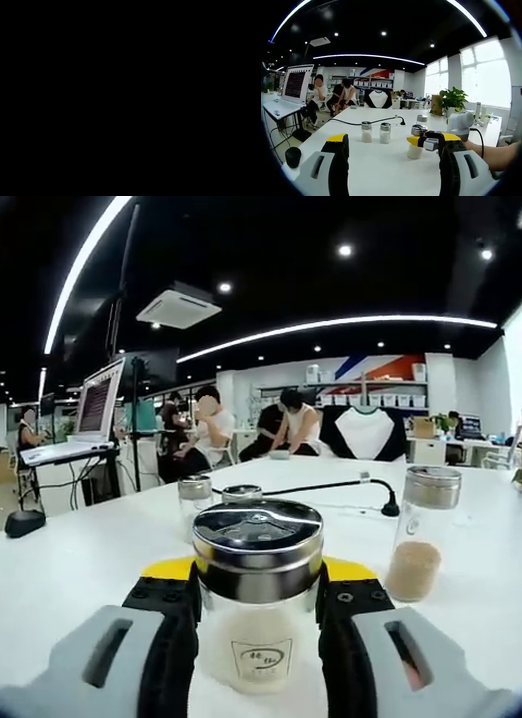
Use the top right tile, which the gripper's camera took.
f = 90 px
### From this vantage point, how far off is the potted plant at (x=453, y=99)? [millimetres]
763 mm

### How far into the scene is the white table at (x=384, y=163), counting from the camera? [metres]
0.212 m

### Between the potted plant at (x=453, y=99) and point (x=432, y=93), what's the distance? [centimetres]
307.4 cm

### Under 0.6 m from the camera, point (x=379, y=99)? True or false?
false

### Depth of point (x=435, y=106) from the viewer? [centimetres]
95.5 cm

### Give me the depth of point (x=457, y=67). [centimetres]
213.6 cm

